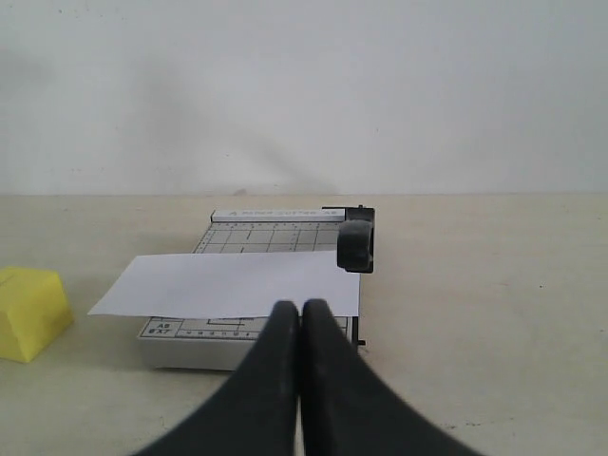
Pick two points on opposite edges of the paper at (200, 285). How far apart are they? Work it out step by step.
Real span ≈ 24.0 cm
Endpoints: (112, 287), (359, 283)
Span in pixels = √((359 - 112)² + (287 - 283)²) = 247 px
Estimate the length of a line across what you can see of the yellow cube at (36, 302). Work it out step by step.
Real span ≈ 7.9 cm
Endpoints: (36, 270), (36, 354)
Span in pixels = 354 - 270 = 84 px
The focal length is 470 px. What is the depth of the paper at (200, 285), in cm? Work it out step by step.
Distance = focal length × real span / span in pixels = 470 × 24.0 / 247 = 45.7 cm
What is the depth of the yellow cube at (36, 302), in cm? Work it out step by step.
Distance = focal length × real span / span in pixels = 470 × 7.9 / 84 = 44.2 cm
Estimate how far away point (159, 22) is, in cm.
63.5
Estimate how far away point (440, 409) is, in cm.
35.2
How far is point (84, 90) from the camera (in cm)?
69.9
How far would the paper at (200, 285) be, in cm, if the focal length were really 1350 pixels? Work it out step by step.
Distance = focal length × real span / span in pixels = 1350 × 24.0 / 247 = 131.2 cm
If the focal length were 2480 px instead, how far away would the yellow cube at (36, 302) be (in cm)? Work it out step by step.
Distance = focal length × real span / span in pixels = 2480 × 7.9 / 84 = 233.2 cm
